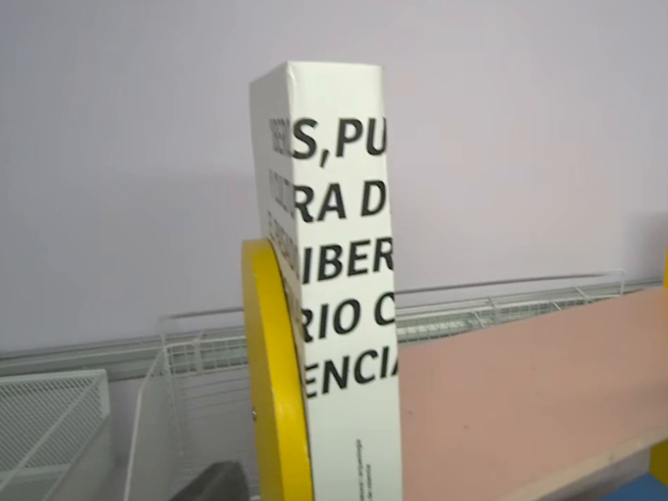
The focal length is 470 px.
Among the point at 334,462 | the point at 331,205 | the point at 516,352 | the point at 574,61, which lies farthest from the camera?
the point at 574,61

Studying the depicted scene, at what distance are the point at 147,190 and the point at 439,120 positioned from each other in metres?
0.321

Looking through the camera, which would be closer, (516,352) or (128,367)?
(516,352)

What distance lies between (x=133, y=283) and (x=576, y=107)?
1.794 feet

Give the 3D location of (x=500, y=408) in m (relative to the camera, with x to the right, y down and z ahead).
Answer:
(0.126, 0.112, 0.346)

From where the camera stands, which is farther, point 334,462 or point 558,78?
point 558,78

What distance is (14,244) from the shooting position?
1.917 feet

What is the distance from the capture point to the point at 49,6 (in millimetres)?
529

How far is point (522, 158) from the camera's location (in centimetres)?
55.8

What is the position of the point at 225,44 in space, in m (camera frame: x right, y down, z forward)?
(-0.105, -0.201, 0.534)

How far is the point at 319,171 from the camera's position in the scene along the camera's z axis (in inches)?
7.87

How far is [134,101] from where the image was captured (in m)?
0.549

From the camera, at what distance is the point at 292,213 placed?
20.9 cm

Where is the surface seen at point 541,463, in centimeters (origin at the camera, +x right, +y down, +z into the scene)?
(13.1, 12.7, 28.7)

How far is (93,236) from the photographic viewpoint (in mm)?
581

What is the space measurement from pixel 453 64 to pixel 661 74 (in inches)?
11.28

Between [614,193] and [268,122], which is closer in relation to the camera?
[268,122]

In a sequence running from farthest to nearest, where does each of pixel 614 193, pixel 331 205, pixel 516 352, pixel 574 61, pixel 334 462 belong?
pixel 614 193
pixel 574 61
pixel 516 352
pixel 334 462
pixel 331 205

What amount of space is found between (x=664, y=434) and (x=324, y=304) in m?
0.270

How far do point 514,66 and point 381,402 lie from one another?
1.479 feet

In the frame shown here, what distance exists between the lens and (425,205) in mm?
573

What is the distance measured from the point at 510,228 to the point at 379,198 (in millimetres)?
426

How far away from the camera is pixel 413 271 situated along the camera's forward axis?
0.593 meters
